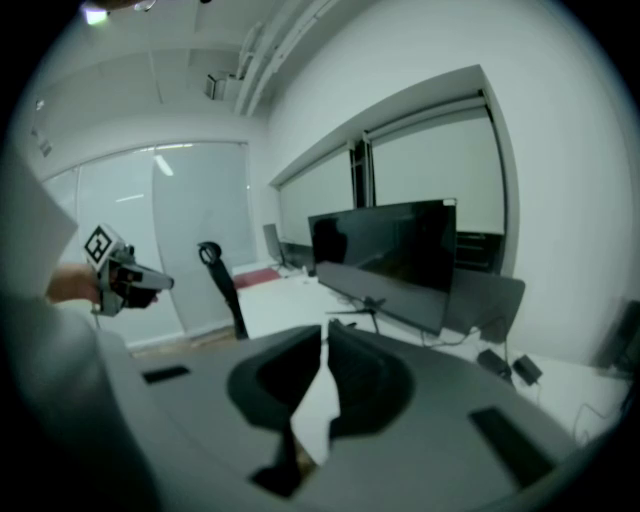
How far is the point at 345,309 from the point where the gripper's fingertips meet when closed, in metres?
0.655

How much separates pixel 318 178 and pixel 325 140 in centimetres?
36.9

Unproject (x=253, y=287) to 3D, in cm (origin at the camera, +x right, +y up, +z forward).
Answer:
(-53.4, -26.9, 108.1)

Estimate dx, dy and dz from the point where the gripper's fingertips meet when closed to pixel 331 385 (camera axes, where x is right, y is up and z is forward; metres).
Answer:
(0.031, -0.319, 0.232)

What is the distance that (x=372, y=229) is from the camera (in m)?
0.443

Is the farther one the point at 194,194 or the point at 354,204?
the point at 194,194

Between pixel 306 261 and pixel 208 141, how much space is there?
6.589 ft

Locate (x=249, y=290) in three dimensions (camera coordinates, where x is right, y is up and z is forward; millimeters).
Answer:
(-540, -280, 1025)

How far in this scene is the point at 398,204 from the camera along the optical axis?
0.354 metres

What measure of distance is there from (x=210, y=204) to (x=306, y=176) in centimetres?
123.0

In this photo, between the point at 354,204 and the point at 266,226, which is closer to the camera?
the point at 354,204

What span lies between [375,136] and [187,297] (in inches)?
98.00

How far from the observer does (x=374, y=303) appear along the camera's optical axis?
512mm

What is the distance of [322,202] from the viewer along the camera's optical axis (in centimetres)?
127.7

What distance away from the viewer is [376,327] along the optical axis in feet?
1.776

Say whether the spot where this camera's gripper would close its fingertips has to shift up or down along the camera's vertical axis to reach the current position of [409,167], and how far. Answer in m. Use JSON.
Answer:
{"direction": "up", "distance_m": 0.520}

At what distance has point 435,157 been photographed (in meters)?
0.571

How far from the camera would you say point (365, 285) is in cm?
52.7

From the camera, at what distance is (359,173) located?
994 mm

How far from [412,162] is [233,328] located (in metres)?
2.514

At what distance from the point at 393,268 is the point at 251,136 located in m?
2.437

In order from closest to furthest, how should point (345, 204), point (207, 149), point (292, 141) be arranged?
point (345, 204), point (292, 141), point (207, 149)

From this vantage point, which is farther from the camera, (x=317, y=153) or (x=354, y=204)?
(x=317, y=153)

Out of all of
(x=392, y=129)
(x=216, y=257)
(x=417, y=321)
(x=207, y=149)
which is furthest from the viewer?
(x=207, y=149)

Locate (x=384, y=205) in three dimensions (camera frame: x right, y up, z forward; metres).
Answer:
(0.171, 0.131, 0.389)

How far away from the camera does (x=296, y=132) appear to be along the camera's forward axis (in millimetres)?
1173

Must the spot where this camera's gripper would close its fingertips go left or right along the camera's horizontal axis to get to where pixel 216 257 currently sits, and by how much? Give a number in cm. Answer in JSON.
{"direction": "left", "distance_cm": 67.8}
